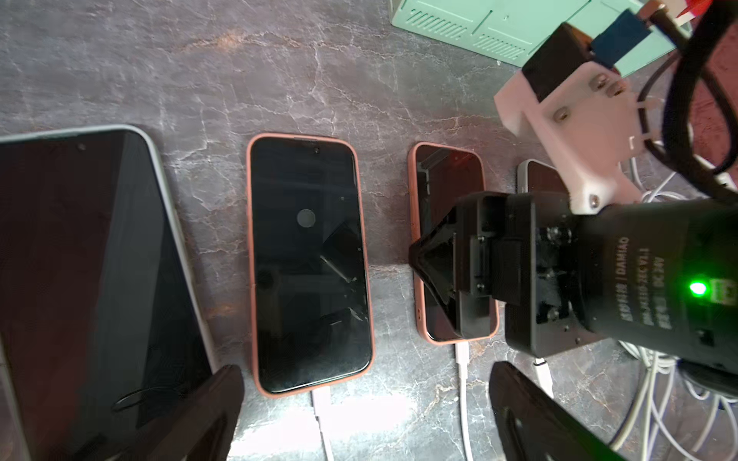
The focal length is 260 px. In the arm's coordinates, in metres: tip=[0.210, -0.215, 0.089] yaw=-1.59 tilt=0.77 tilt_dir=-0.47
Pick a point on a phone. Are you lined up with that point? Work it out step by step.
Phone: pixel (311, 304)
Going straight down, the gripper lands at: (320, 339)
Error right in the picture ≈ -0.006 m
Error up in the picture ≈ 0.020 m
Picture right, in the arm's axes = (cos(yaw), sin(yaw)) = (cos(-1.59), sin(-1.59)) = (-0.019, -1.000)
Picture up, in the arm's axes = (-sin(yaw), cos(yaw)) = (1.000, -0.019)
Move = error right × picture right + error up × picture up = -0.006 × (-0.019, -1.000) + 0.020 × (1.000, -0.019) = (0.020, 0.006) m
Target = tip + move = (0.210, -0.215) + (0.020, 0.006) = (0.230, -0.209) m
Distance to move = √(0.020² + 0.006²) = 0.021 m
Lined up (within 0.02 m)? 0.021 ≥ 0.02, so no
